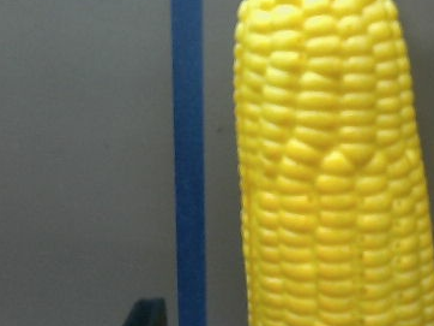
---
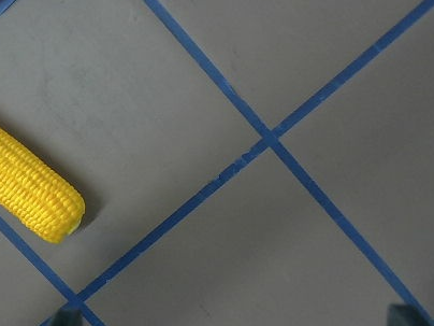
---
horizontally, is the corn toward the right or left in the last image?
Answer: left
